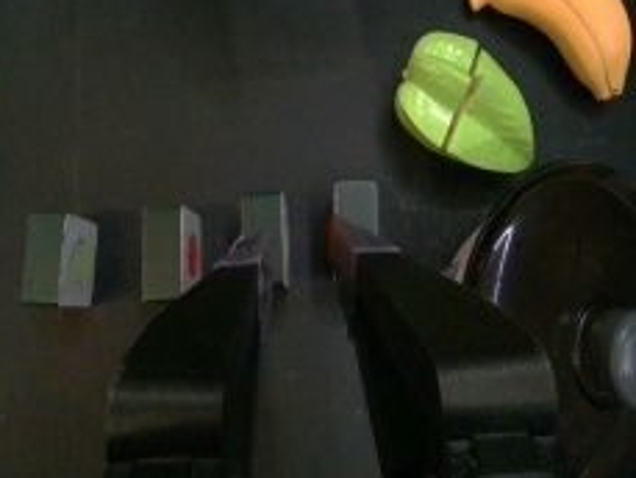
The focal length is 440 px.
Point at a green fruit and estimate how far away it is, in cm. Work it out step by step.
Location: (451, 95)
Endpoints: (404, 79), (527, 120)
Span in pixels = √((527 - 404)² + (120 - 79)²) = 130 px
Real span ≈ 6.6 cm
Depth = focal length · real span / span in pixels = 440 · 6.6 / 130 = 22.3 cm
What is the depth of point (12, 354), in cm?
26.5
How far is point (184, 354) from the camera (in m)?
0.078
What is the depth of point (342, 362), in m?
0.250
